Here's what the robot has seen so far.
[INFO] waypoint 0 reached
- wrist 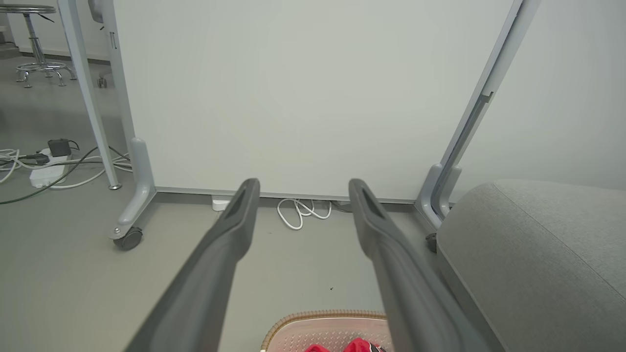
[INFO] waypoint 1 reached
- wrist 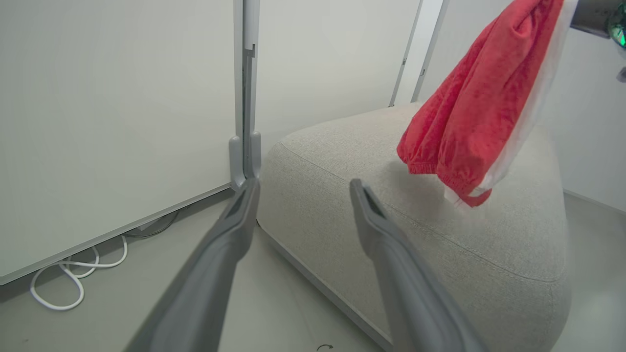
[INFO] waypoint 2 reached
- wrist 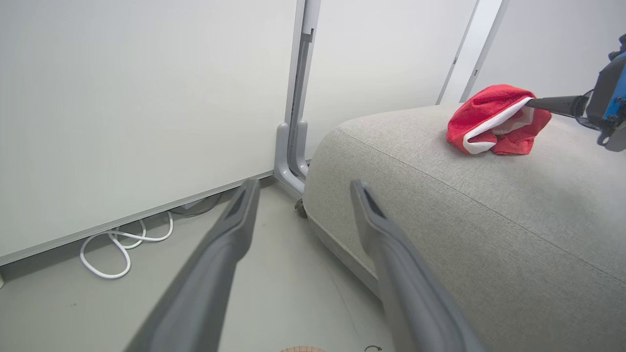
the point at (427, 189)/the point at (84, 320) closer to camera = point at (427, 189)
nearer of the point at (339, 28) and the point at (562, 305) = point at (562, 305)
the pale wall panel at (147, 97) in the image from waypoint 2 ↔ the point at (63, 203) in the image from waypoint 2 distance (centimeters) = 26
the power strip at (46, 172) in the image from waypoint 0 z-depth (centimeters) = 79
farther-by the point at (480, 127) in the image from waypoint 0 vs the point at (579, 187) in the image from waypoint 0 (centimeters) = 21
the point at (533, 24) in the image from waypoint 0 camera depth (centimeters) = 62
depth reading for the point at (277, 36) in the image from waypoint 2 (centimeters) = 58
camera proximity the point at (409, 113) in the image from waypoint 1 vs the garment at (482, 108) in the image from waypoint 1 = garment at (482, 108) in the image from waypoint 1
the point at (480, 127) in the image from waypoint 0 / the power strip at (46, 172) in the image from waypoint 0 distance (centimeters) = 150
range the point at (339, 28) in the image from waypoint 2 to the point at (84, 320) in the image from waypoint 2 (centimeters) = 89
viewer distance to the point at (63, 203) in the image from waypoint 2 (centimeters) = 43
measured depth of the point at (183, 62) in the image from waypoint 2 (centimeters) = 47
